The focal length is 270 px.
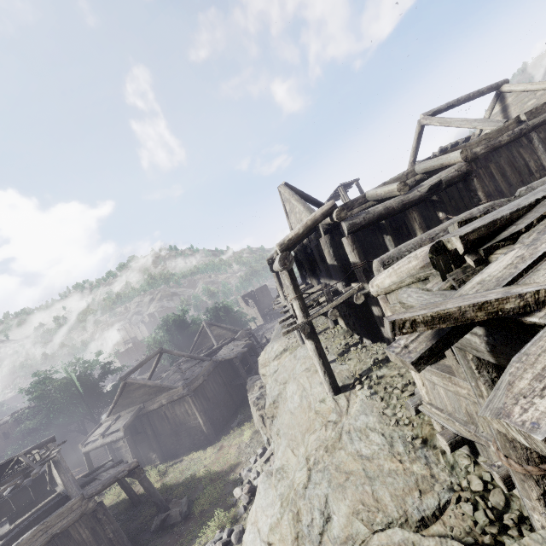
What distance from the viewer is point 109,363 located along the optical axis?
34188mm

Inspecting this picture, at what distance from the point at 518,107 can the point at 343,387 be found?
18.5 metres

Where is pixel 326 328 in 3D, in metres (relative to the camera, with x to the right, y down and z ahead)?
(3.11, 3.25, 15.90)

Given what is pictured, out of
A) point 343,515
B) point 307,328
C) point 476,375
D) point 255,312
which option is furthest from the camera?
point 255,312

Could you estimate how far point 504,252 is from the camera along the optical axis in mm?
2809

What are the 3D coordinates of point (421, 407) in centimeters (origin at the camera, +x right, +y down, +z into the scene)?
(297, 270, 548)

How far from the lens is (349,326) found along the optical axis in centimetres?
1319

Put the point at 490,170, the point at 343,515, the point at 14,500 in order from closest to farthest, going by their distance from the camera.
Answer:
the point at 343,515, the point at 490,170, the point at 14,500

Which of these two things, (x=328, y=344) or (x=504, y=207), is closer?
(x=504, y=207)

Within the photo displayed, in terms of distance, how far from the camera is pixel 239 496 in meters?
12.9

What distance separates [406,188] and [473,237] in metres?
6.68

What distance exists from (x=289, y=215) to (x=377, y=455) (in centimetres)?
1375

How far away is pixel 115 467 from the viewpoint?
15.2 metres

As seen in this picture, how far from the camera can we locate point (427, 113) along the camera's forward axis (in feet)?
52.6

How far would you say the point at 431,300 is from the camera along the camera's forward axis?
10.2 ft

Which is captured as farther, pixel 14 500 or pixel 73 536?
pixel 14 500

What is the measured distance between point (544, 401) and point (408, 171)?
463 inches

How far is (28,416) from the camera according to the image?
31.0m

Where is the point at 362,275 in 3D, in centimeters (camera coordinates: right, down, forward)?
(288, 7, 882)

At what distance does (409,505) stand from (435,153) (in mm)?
20013

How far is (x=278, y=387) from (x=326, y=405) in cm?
587

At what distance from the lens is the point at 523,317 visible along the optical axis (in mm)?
1930

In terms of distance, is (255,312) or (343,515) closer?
(343,515)
